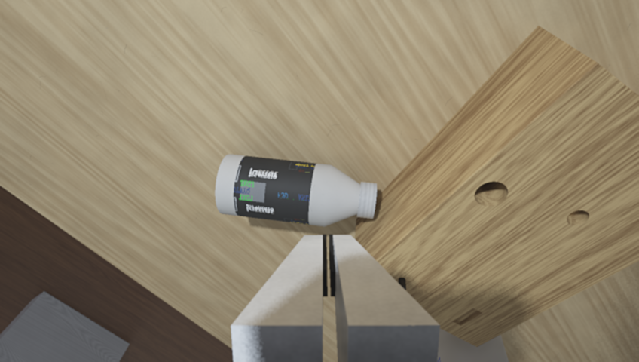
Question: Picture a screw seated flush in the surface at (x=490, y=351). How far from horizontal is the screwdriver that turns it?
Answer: 0°

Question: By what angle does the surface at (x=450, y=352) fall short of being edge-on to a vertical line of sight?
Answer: 0°

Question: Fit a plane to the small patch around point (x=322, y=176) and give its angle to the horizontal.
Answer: 74°

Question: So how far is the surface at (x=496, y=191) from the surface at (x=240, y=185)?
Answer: 18.6 cm

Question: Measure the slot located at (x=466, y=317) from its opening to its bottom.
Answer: 0.4 cm

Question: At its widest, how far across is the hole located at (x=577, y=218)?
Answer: 1.2 cm

